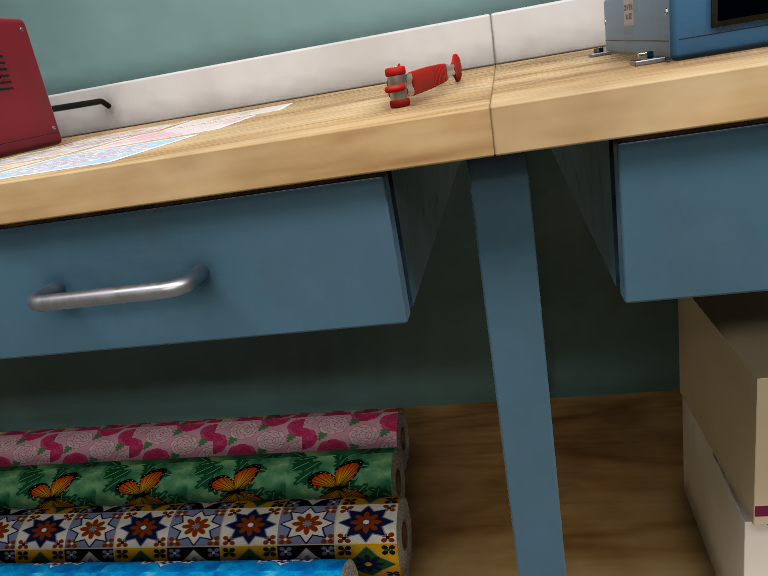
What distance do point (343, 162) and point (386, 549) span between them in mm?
569

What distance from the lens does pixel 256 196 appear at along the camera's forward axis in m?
0.45

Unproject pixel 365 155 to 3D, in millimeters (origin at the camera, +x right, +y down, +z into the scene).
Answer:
(-12, -84, 414)

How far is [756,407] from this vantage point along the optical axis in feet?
1.93

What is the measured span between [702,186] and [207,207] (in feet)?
1.06

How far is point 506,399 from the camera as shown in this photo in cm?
50.4

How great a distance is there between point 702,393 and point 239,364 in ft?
2.93

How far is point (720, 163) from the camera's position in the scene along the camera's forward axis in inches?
15.40

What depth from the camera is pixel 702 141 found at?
1.274ft

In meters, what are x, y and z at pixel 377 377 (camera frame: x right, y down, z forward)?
(-0.013, 0.179, 1.309)

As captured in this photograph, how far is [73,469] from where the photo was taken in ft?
3.49

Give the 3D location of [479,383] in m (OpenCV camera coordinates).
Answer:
(0.187, 0.187, 1.276)

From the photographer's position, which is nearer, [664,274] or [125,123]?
[664,274]

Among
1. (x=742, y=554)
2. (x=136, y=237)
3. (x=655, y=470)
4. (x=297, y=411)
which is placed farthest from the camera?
(x=297, y=411)

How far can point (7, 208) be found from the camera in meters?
0.47

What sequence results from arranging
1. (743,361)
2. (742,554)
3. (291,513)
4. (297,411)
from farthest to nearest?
1. (297,411)
2. (291,513)
3. (742,554)
4. (743,361)

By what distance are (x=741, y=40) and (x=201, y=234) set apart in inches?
16.01

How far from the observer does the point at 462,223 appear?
116.9cm

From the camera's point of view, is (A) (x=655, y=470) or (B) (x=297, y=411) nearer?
(A) (x=655, y=470)

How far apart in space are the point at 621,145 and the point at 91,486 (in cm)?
96.4

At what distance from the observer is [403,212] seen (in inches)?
18.80

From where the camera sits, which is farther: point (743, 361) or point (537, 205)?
point (537, 205)

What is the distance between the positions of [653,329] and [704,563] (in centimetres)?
47.4
